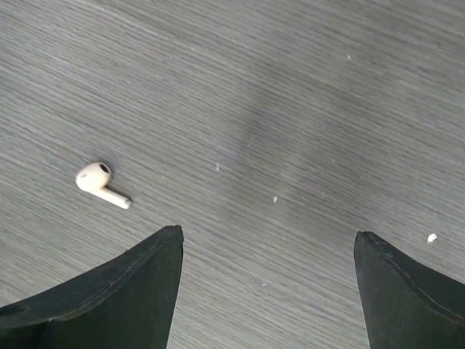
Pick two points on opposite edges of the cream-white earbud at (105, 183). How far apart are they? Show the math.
Actual span ≈ 1.6 cm
Edges: (100, 197), (111, 171)
Span in the image = sqrt((111 - 100)^2 + (197 - 171)^2) = 28 px
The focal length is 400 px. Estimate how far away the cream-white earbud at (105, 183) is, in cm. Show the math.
Depth = focal length * actual span / span in the image = 400 * 1.6 / 28 = 22.9 cm
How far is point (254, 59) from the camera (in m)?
0.20
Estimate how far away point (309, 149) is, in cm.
20.0
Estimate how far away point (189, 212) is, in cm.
22.2
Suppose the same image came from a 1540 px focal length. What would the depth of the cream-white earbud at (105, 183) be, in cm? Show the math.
Depth = focal length * actual span / span in the image = 1540 * 1.6 / 28 = 88.0 cm
